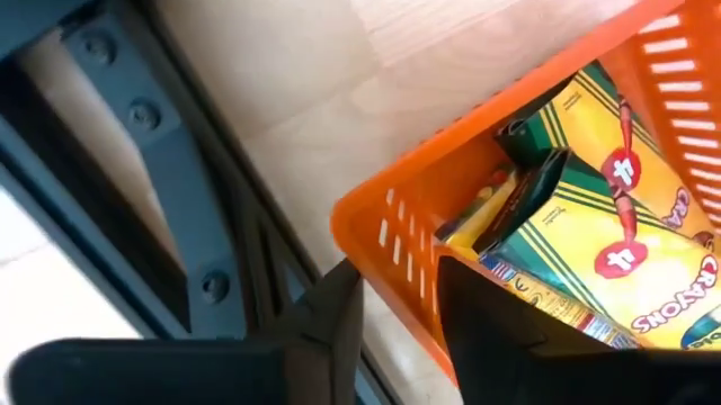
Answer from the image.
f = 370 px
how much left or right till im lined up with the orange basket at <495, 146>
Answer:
right: 1.7 in
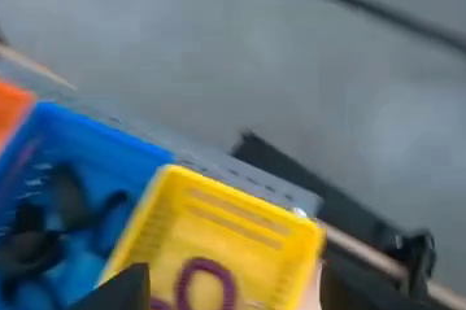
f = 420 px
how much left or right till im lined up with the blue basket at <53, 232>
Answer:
left: 4.8 in
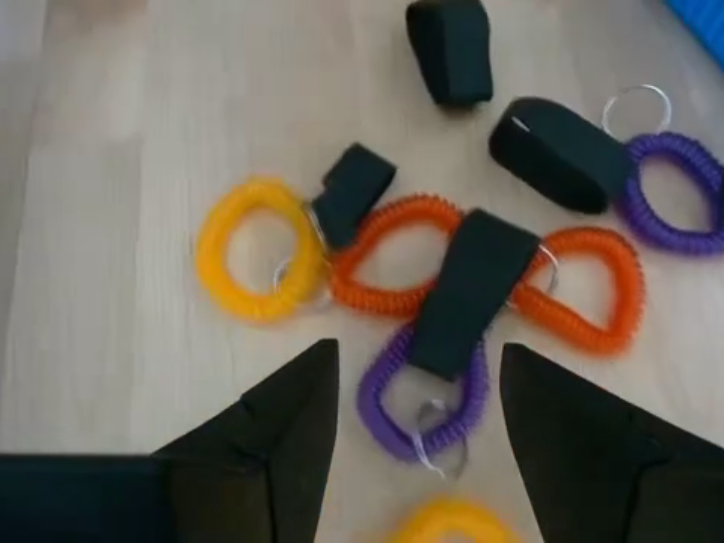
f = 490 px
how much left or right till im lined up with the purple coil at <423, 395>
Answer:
right: 0.4 in
